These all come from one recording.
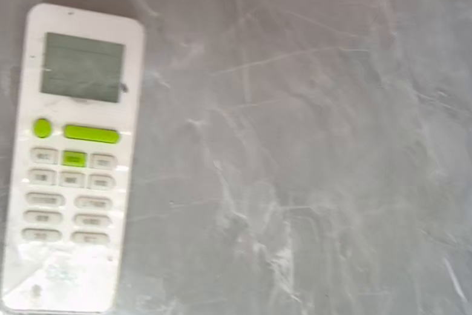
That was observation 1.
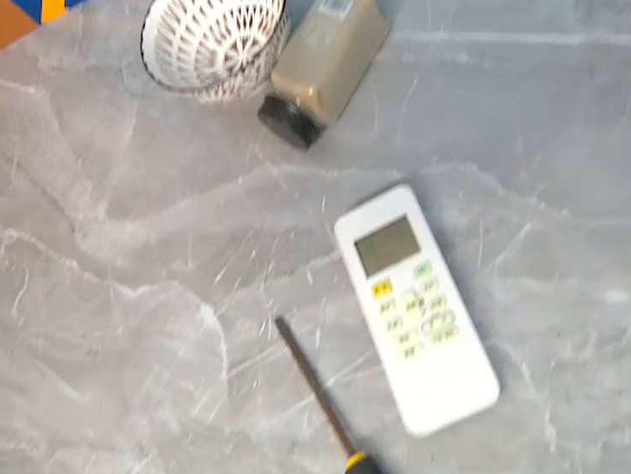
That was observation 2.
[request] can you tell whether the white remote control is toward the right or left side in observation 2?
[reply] Right
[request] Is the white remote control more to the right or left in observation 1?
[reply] Left
